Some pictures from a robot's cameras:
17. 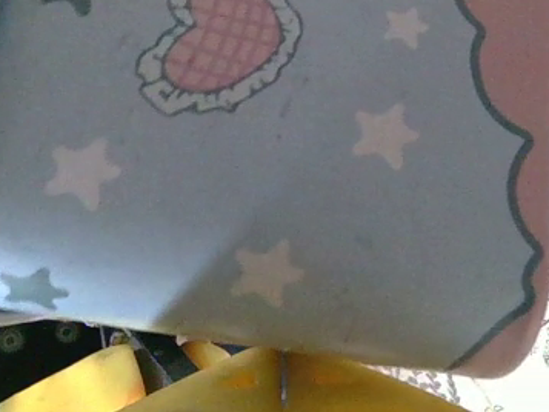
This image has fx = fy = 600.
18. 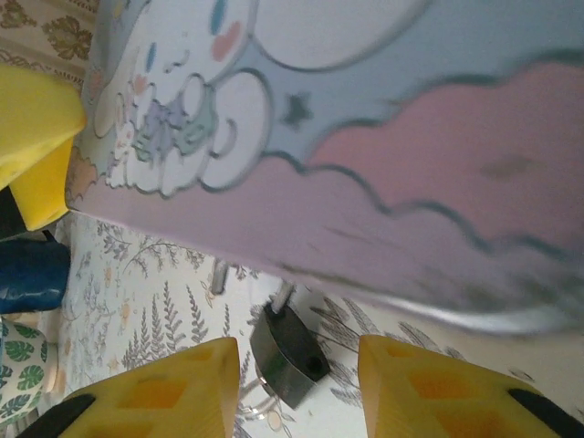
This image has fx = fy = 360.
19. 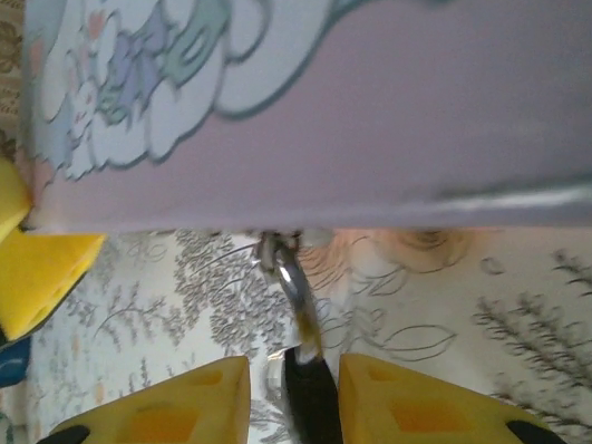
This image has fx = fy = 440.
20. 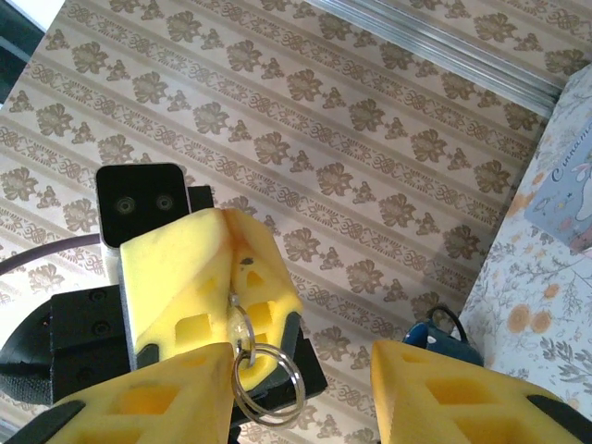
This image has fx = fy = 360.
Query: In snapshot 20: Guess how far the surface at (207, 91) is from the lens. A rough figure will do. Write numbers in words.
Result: Seventy-two centimetres
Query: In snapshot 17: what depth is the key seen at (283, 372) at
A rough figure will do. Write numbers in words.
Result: Eight centimetres
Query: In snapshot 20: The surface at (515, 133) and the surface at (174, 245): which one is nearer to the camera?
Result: The surface at (174, 245)
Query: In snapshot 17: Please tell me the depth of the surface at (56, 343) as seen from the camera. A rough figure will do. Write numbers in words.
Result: Twenty-one centimetres
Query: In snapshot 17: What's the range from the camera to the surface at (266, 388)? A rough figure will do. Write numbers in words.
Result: Eight centimetres
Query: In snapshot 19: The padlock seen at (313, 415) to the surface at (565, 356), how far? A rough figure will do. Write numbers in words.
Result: Six centimetres
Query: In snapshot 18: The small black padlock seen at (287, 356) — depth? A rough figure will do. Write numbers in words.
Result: Twelve centimetres
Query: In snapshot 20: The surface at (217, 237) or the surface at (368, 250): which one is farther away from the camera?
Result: The surface at (368, 250)
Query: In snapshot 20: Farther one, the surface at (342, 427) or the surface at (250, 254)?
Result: The surface at (342, 427)
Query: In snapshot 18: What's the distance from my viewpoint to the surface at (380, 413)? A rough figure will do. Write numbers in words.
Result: Eight centimetres
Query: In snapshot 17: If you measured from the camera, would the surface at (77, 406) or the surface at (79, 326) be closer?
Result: The surface at (77, 406)
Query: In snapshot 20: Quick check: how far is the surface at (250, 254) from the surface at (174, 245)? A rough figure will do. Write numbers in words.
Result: Two centimetres
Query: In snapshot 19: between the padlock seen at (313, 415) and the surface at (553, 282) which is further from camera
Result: The padlock seen at (313, 415)
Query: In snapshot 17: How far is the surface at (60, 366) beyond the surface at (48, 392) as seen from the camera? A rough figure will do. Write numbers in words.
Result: Seven centimetres
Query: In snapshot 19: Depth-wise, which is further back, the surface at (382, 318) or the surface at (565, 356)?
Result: The surface at (382, 318)
